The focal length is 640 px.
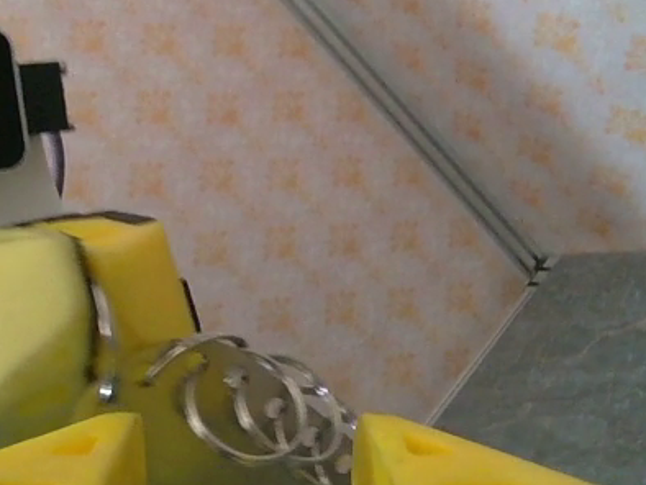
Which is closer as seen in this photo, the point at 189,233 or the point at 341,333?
the point at 189,233

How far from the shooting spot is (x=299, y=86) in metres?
0.882

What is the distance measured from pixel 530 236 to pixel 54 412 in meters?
0.926

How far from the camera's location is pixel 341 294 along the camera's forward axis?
2.935 feet

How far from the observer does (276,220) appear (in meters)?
0.863

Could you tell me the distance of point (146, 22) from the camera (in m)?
0.806

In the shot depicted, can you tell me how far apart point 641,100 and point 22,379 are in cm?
68.1

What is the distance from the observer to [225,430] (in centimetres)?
11.8

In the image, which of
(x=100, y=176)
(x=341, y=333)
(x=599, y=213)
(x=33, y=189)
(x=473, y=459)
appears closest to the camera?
(x=473, y=459)

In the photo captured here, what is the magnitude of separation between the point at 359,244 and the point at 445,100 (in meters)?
0.226

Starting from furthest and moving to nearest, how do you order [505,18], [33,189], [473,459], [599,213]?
[599,213], [505,18], [33,189], [473,459]

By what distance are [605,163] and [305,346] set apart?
427 mm

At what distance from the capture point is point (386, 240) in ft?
3.026

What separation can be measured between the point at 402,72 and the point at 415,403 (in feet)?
1.506

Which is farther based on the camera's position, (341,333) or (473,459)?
(341,333)

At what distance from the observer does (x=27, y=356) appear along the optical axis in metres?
0.105

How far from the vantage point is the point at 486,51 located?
0.744m

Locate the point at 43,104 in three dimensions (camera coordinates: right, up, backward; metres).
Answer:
(-0.085, 0.042, -0.185)

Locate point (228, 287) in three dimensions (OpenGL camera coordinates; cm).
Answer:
(-12.4, -5.8, -83.5)

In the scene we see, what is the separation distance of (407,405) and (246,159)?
0.407 metres

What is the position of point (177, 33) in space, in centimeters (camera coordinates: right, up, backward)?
(-19.2, 27.8, -82.1)

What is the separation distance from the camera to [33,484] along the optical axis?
0.228ft

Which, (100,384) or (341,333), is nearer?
(100,384)
